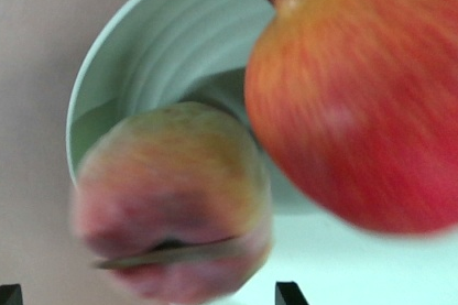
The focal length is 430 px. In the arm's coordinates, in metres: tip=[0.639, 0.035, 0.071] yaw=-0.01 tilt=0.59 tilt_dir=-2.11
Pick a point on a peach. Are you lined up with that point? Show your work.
Peach: pixel (173, 200)
Going straight down, the gripper lands at: (151, 285)
Gap right in the image ~ 0.006 m
Gap up in the image ~ 0.038 m
Image right, in the arm's axes = (cos(yaw), sin(yaw)) = (cos(-0.01), sin(-0.01)) = (1.000, -0.010)
Image up, in the arm's axes = (-sin(yaw), cos(yaw)) = (0.010, 1.000)
Move = gap right * image right + gap up * image up = 0.006 * (1.000, -0.010) + 0.038 * (0.010, 1.000) = (0.006, 0.038) m
Goal = tip + move = (0.639, 0.035) + (0.006, 0.038) = (0.645, 0.073) m
Length of the move = sqrt(0.006**2 + 0.038**2) = 0.038 m
Lined up (within 0.02 m)? 0.038 >= 0.02, so no
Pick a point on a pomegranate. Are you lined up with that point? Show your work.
Pomegranate: pixel (395, 79)
Going straight down, the gripper lands at: (151, 285)
Gap right in the image ~ 0.061 m
Gap up in the image ~ 0.098 m
Image right, in the arm's axes = (cos(yaw), sin(yaw)) = (cos(-0.01), sin(-0.01)) = (1.000, -0.010)
Image up, in the arm's axes = (-sin(yaw), cos(yaw)) = (0.010, 1.000)
Move = gap right * image right + gap up * image up = 0.061 * (1.000, -0.010) + 0.098 * (0.010, 1.000) = (0.062, 0.097) m
Goal = tip + move = (0.639, 0.035) + (0.062, 0.097) = (0.701, 0.132) m
Length of the move = sqrt(0.062**2 + 0.097**2) = 0.115 m
Lined up (within 0.02 m)? 0.115 >= 0.02, so no
